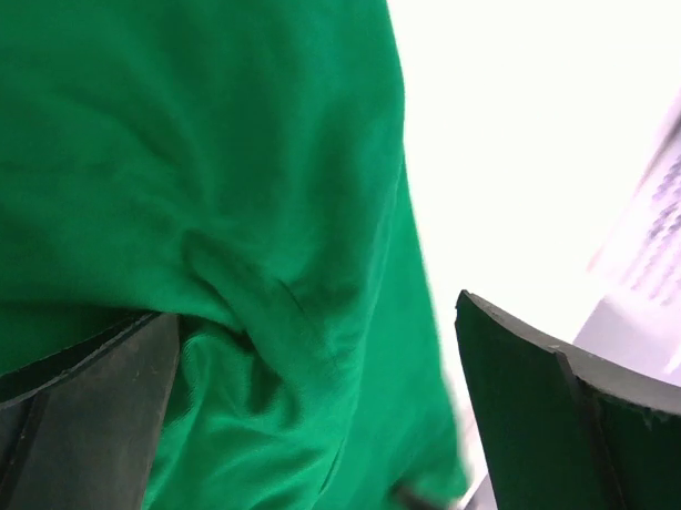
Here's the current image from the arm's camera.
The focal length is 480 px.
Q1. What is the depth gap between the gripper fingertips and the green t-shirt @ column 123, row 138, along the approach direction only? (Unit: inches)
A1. 0.4

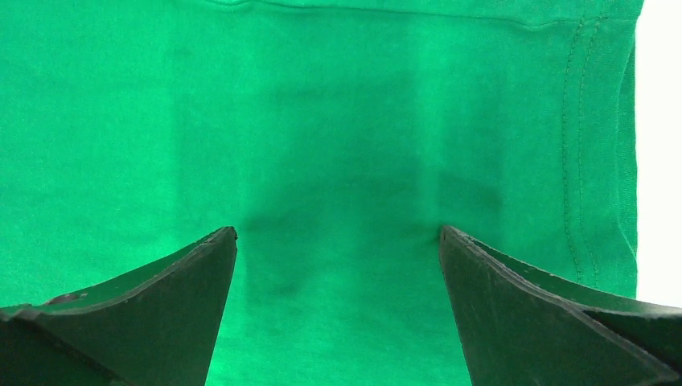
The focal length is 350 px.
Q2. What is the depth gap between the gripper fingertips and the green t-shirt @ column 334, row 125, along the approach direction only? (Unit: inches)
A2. 2.3

